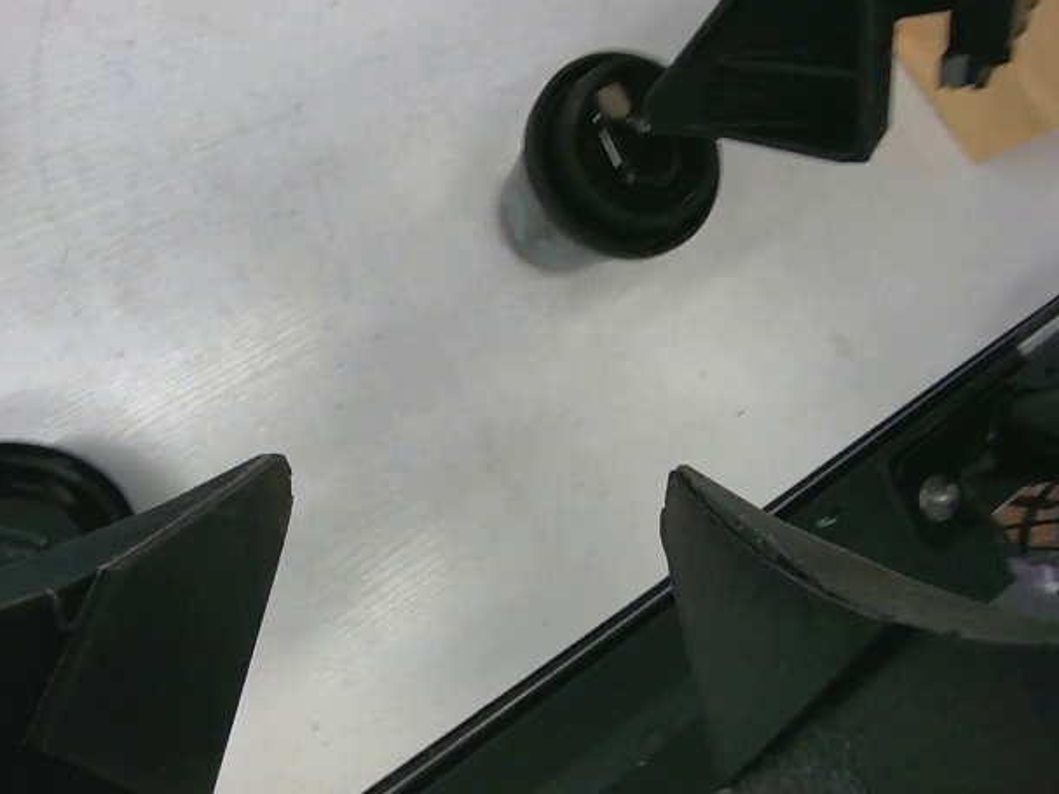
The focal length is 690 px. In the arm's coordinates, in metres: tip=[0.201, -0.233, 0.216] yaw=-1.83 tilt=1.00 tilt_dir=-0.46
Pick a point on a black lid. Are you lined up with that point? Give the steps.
Black lid: pixel (18, 501)
Spot straight below the gripper: (374, 462)
Offset right in the image ≈ -0.140 m
Offset up in the image ≈ -0.015 m
Image right, in the arm's axes = (cos(yaw), sin(yaw)) = (cos(-1.83), sin(-1.83)) = (-0.256, -0.967)
Image up, in the arm's axes = (-sin(yaw), cos(yaw)) = (0.967, -0.256)
Move = offset right × image right + offset up × image up = -0.140 × (-0.256, -0.967) + (-0.015) × (0.967, -0.256) = (0.021, 0.139) m
New position = tip + move = (0.201, -0.233) + (0.021, 0.139) = (0.222, -0.094) m
Length of the move = √(0.021² + 0.139²) = 0.141 m
Lined up (within 0.02 m)? 0.141 ≥ 0.02, so no
